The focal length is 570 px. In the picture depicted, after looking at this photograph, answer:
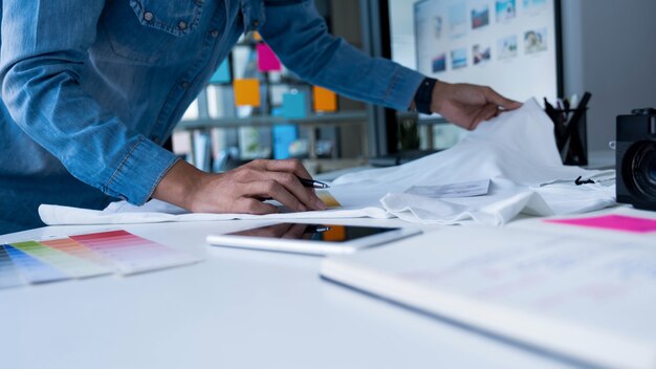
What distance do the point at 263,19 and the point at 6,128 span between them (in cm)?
53

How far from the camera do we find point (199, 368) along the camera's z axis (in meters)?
0.27

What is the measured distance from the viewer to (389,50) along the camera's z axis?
2.24 metres

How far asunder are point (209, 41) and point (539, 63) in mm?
914

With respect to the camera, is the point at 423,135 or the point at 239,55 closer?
the point at 423,135

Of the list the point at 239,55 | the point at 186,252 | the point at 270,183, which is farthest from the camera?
the point at 239,55

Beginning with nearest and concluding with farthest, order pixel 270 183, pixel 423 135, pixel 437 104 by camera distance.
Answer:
pixel 270 183
pixel 437 104
pixel 423 135

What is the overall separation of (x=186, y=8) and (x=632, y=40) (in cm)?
111

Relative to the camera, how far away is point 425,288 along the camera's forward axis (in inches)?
11.8

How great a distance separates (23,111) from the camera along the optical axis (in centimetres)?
75

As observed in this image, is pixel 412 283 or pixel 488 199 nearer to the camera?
pixel 412 283

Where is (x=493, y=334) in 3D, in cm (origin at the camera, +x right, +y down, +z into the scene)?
(8, 7, 26)

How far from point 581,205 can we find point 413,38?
5.00 feet

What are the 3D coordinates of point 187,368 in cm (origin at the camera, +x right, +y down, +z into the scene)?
(-7, 9, 27)

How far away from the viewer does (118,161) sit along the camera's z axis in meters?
0.73

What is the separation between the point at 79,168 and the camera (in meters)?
0.74

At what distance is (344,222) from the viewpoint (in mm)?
621

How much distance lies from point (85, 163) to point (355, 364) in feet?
1.93

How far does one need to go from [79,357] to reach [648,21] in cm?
151

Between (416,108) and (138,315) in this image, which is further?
(416,108)

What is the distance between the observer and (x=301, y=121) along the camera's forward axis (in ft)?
11.1

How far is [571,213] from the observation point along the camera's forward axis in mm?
589

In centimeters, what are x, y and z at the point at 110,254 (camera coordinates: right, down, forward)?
(-20, 6, 52)
